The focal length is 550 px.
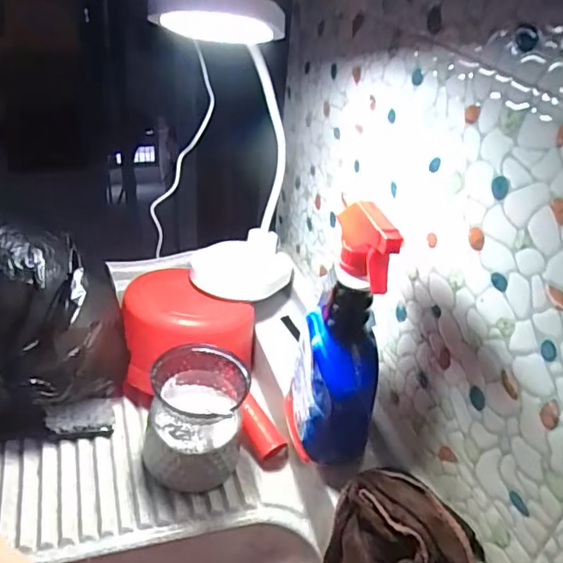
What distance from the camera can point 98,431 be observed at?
2.056 ft

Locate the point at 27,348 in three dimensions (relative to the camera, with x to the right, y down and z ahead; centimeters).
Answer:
(-26.0, 6.8, 56.3)

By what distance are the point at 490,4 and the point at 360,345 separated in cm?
28.6

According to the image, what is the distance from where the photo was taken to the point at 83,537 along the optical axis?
0.531 metres

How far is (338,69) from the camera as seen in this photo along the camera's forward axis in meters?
0.613

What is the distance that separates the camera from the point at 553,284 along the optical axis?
35.0 cm

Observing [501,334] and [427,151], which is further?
[427,151]

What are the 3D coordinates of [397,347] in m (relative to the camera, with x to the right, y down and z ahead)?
(0.118, 0.067, 0.556)

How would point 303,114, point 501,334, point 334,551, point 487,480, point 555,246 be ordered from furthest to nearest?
point 303,114
point 334,551
point 487,480
point 501,334
point 555,246

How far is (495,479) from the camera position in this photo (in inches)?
17.20

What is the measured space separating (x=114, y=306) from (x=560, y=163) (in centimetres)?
50.0

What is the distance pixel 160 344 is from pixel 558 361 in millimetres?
435

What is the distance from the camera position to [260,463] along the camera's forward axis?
638 millimetres

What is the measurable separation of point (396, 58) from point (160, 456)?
45.0 cm

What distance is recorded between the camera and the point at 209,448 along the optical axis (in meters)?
0.560

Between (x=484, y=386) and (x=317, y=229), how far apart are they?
34.9 cm

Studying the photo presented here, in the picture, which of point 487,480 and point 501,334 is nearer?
point 501,334

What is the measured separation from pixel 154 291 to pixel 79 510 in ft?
0.861

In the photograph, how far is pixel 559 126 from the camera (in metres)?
0.330

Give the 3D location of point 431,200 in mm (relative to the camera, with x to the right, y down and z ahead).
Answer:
(127, -69, 466)

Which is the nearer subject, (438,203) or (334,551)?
(438,203)

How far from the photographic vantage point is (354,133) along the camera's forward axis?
58.0cm

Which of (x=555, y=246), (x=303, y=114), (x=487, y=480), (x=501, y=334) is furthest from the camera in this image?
(x=303, y=114)
